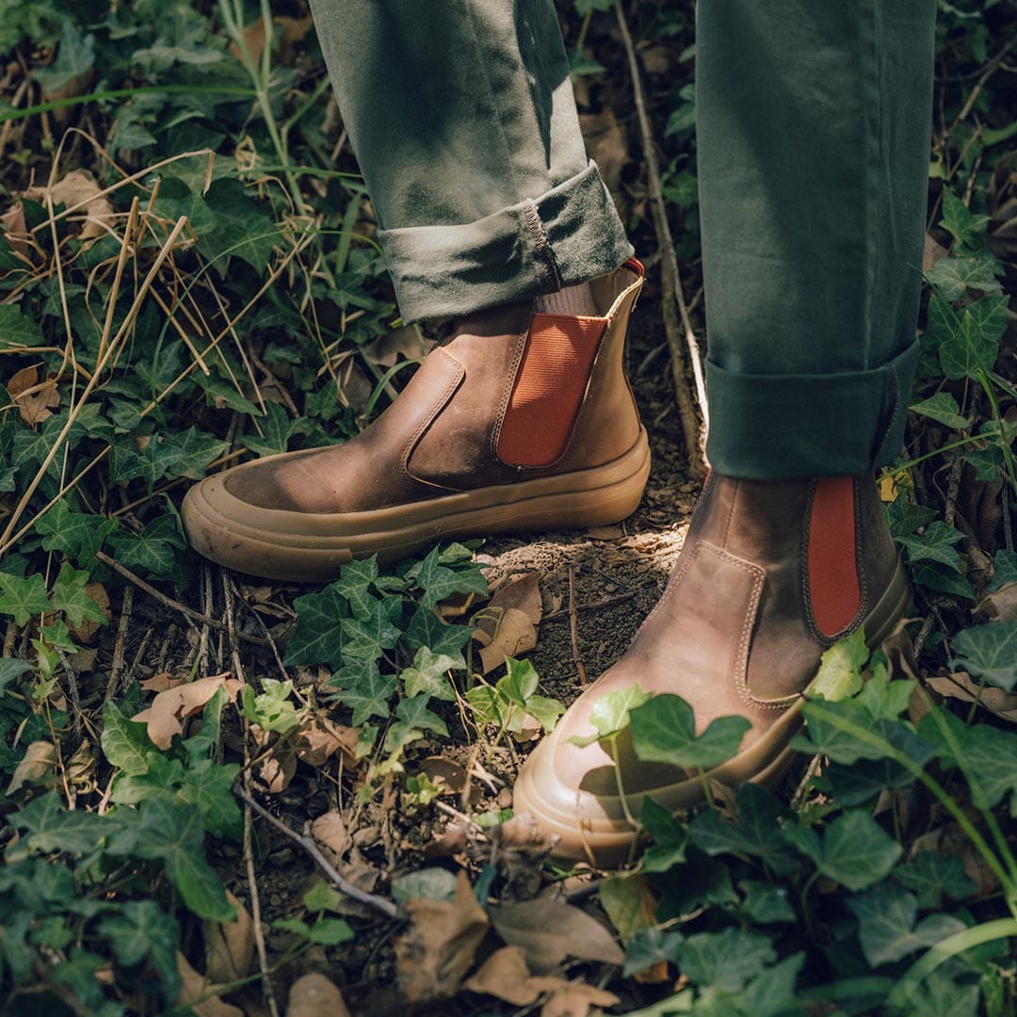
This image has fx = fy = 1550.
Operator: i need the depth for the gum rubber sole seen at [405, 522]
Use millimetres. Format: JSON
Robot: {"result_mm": 997}
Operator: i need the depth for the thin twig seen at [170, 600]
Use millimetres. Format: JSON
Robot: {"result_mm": 988}
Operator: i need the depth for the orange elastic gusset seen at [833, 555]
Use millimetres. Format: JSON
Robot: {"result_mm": 867}
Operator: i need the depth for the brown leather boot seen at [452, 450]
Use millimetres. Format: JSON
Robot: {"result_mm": 988}
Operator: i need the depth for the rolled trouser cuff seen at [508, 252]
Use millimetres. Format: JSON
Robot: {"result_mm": 931}
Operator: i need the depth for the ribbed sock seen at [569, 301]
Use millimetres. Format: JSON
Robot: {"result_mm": 981}
